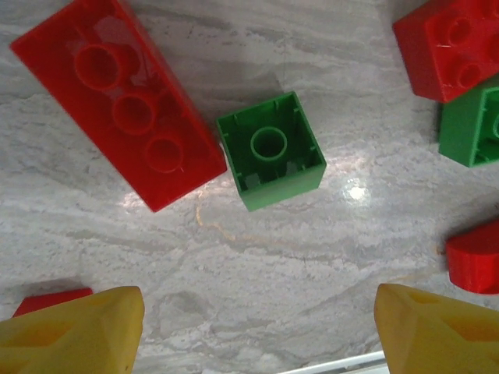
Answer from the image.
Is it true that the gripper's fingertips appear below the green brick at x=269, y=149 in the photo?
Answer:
yes
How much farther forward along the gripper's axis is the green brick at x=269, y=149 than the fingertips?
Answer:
approximately 1.8 inches
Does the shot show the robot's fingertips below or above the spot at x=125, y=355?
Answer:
above
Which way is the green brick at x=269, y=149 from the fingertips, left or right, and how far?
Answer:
right 0.2 inches
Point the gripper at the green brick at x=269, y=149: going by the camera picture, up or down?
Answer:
up
